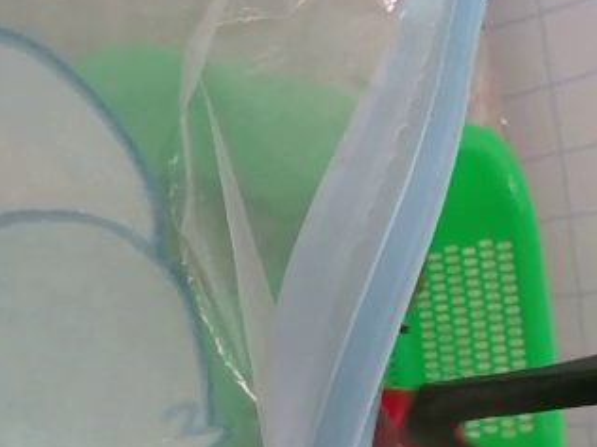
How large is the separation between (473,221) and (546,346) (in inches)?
3.69

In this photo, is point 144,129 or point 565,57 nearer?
point 144,129

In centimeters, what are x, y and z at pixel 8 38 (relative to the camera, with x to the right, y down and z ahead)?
(-12.3, -7.8, 32.3)

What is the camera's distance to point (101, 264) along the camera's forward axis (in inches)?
12.03

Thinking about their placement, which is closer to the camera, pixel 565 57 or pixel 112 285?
pixel 112 285

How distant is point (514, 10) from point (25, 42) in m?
0.617

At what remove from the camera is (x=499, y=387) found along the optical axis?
0.570ft

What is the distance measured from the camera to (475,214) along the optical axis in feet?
1.604

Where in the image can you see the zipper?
(397, 214)

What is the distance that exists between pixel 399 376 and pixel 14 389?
304 mm

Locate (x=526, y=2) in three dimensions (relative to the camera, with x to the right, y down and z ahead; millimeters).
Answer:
(239, -230, 808)

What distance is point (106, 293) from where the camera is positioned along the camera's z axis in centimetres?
30.3

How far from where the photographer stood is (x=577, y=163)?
0.761 metres

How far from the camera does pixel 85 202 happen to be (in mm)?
312

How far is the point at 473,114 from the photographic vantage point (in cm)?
68.5

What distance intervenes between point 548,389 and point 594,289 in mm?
613

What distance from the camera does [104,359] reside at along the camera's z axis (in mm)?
293

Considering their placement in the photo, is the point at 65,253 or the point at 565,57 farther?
the point at 565,57
